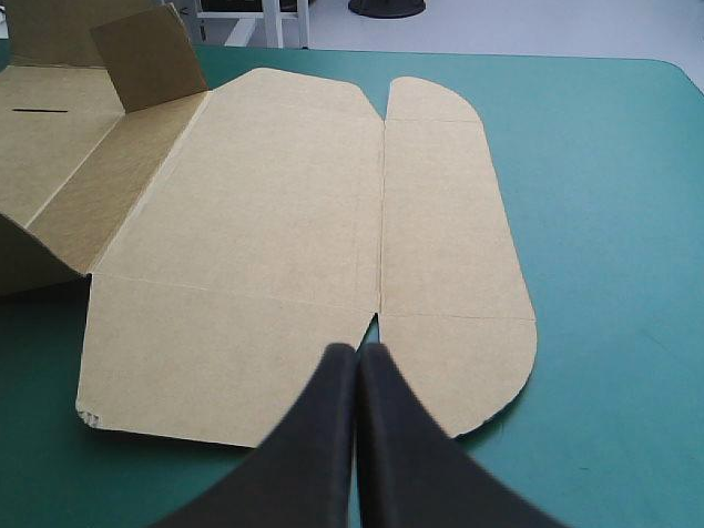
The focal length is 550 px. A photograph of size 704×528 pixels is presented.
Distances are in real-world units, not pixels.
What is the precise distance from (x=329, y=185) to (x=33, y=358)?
252mm

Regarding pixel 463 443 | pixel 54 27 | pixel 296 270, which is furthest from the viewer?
pixel 54 27

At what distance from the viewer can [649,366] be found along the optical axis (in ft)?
1.079

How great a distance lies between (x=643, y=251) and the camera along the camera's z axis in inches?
16.03

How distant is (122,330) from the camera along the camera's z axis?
1.112 feet

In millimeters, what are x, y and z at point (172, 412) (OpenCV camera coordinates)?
(-97, 80, 301)

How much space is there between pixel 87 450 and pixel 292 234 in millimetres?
198

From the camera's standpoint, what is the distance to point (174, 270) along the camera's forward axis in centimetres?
37.4

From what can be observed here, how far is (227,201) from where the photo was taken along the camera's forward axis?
0.445 meters

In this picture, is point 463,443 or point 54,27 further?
point 54,27

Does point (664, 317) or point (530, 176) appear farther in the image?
point (530, 176)

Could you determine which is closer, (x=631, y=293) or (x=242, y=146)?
(x=631, y=293)

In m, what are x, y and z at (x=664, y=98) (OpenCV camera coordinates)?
(0.345, -0.183, 0.603)

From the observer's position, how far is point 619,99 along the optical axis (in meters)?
0.600

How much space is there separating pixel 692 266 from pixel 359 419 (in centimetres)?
38.1

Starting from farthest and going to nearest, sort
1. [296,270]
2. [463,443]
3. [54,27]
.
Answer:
[54,27] > [296,270] > [463,443]

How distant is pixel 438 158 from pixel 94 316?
318 millimetres

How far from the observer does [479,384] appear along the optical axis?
0.317 meters

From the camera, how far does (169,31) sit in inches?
19.25

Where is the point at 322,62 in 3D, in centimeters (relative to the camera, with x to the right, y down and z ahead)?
(-3.8, -25.3, 67.9)

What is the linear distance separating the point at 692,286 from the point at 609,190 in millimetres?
118

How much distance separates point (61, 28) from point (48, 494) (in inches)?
20.58

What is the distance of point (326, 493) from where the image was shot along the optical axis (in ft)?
0.223
